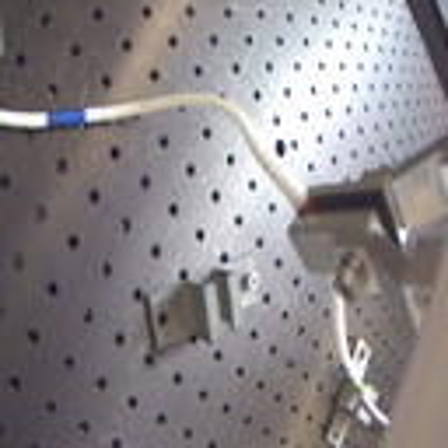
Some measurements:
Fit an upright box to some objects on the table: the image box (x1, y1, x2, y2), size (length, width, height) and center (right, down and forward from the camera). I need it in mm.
gray metal bracket: [147, 256, 259, 350]; [90, 32, 29]; [-6, 41, 251] mm

